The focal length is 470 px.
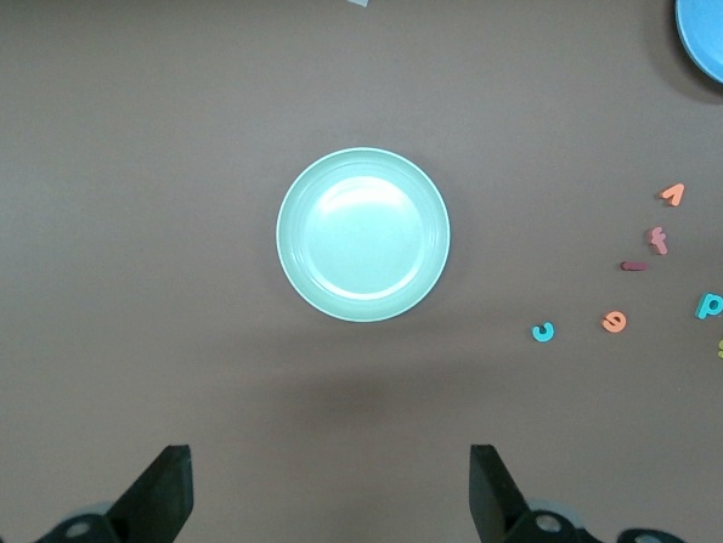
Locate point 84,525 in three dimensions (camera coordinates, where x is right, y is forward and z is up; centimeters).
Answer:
(-6.2, 10.4, -5.7)

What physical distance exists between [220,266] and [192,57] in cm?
24.3

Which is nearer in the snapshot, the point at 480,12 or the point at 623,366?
the point at 480,12

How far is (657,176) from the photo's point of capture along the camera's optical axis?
54.3cm

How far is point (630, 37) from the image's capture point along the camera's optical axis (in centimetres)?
52.8

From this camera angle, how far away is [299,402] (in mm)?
582

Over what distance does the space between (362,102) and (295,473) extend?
460 mm

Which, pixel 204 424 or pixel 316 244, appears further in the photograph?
pixel 204 424

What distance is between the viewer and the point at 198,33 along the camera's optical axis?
539 millimetres

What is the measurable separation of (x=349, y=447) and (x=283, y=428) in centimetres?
8.6

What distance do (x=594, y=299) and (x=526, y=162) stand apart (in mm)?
183

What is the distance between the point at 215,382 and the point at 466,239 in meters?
0.352

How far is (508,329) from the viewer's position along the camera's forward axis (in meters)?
0.566

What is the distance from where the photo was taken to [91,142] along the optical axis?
21.84 inches

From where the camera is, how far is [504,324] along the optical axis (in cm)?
56.6

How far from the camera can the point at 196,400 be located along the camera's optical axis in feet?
1.920

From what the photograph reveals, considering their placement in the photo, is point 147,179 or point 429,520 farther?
point 429,520

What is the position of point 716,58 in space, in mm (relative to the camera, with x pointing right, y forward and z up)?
(393, 520, 235)

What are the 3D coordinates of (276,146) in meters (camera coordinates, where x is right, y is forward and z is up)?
(-0.099, 0.550, 0.146)

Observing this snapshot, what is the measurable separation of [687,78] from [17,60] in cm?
76.9

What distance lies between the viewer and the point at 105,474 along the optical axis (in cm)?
59.9
